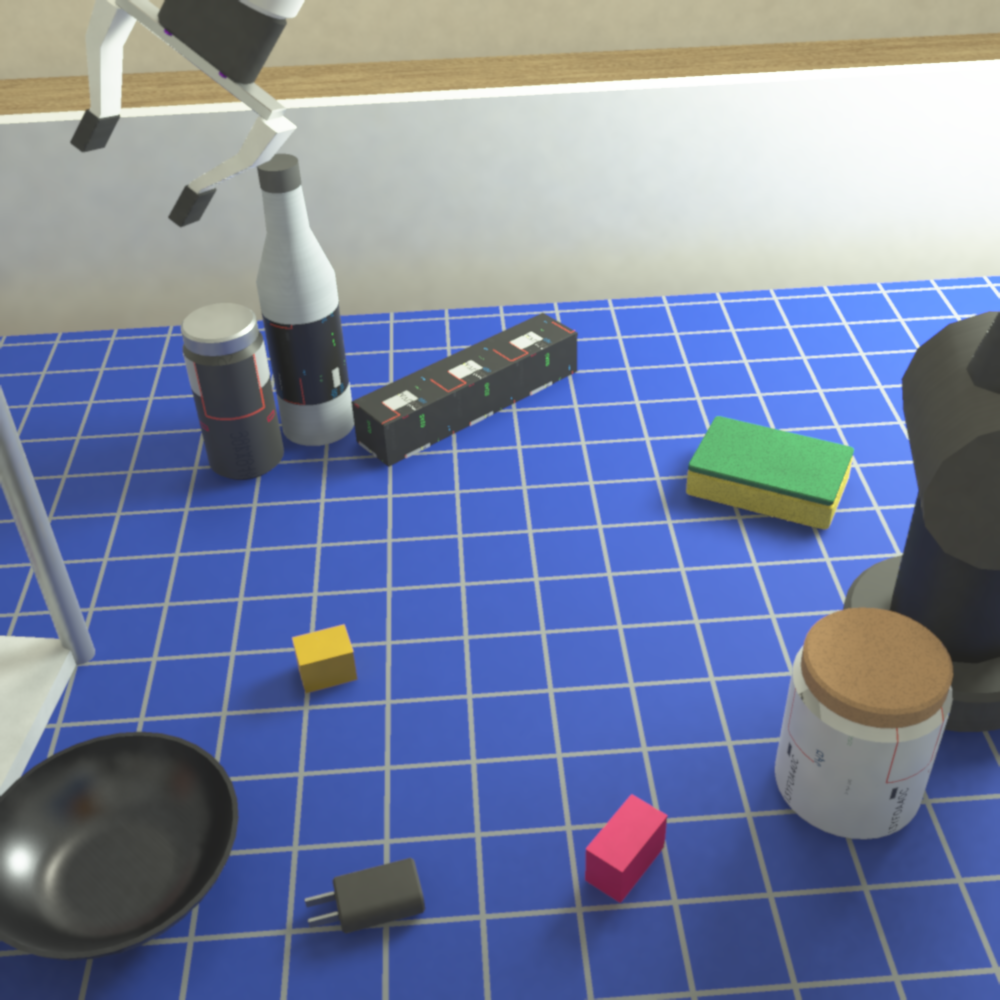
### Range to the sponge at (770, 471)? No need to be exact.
35 inches.

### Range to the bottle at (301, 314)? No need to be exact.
35 inches.

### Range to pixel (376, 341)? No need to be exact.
43 inches.

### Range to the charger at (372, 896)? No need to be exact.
25 inches.

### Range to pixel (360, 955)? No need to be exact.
25 inches.

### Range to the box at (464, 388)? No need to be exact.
38 inches.

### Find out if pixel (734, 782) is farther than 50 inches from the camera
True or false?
False.

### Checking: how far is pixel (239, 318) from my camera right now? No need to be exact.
35 inches.

